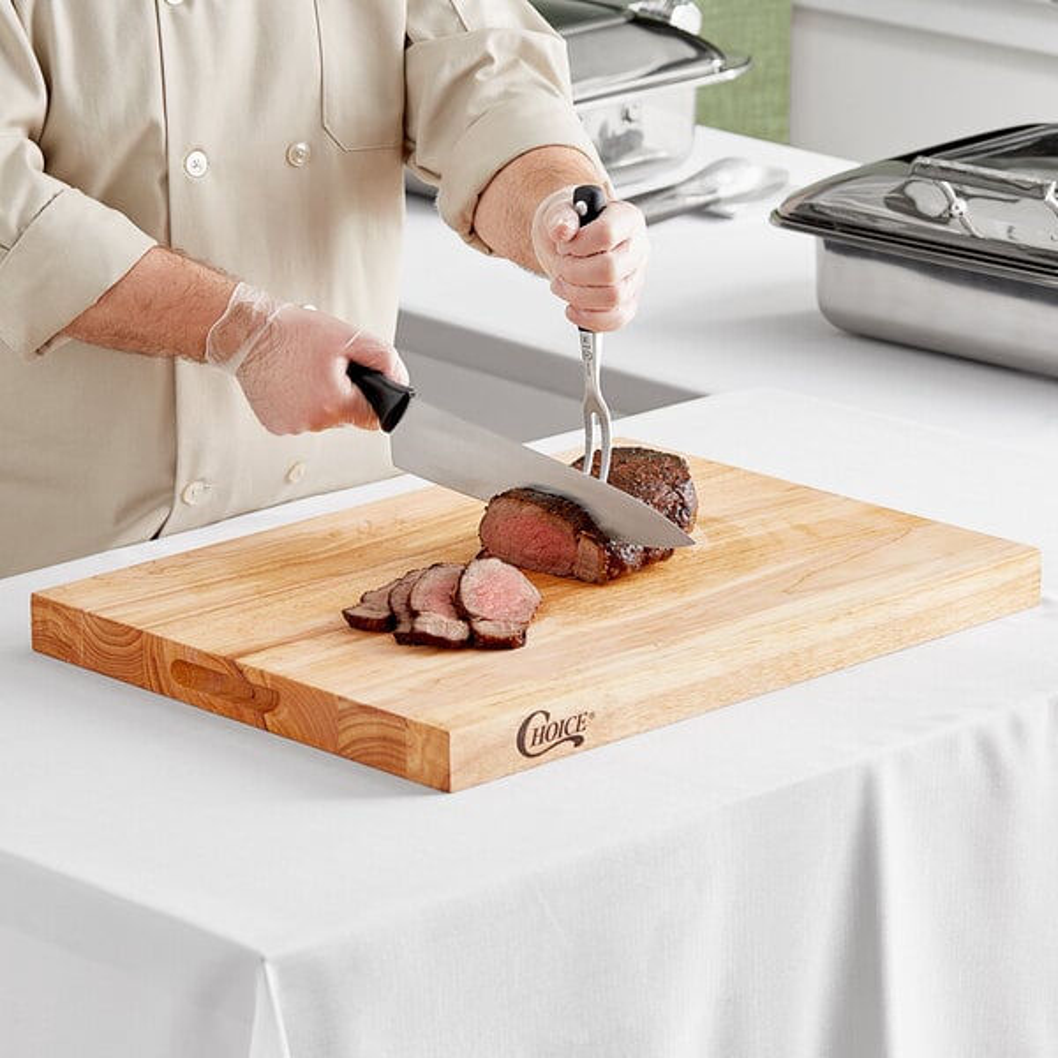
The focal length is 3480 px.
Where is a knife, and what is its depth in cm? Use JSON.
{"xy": [498, 464], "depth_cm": 267.0}
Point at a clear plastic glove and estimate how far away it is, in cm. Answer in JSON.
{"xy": [297, 362], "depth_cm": 268.9}
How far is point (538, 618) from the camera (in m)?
2.52
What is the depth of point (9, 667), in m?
2.56
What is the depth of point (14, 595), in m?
2.71
